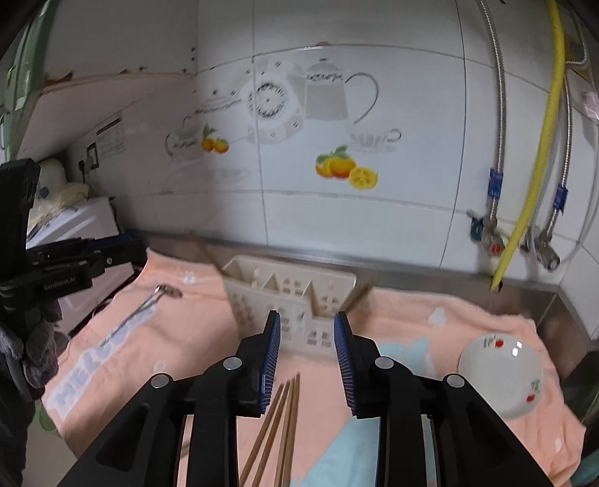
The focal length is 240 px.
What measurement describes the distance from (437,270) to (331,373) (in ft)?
0.84

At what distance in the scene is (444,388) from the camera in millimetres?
58

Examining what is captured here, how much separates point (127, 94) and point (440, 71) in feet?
1.77

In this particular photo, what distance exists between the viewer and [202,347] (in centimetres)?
39.1

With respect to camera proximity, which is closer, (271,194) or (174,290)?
(271,194)

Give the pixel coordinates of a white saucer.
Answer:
(502, 376)

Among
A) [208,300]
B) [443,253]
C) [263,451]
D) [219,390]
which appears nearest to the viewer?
[219,390]

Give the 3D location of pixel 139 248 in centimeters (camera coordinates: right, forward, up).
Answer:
(-14.7, 18.8, -0.2)

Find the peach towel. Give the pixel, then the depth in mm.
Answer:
[462,328], 362 mm

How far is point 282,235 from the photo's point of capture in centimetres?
46.2

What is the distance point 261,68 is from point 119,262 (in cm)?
35.2

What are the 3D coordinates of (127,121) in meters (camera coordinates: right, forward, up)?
(-0.436, 0.443, 0.318)

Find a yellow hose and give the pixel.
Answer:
(540,156)

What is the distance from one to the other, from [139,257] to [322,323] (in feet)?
0.79

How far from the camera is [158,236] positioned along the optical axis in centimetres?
56.4

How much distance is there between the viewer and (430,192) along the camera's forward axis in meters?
0.33

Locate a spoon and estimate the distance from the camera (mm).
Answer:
(148, 302), 474 mm

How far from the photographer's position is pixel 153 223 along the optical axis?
1.892ft

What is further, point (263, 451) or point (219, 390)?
point (263, 451)

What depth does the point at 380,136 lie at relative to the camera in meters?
0.32

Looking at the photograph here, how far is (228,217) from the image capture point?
0.48 metres
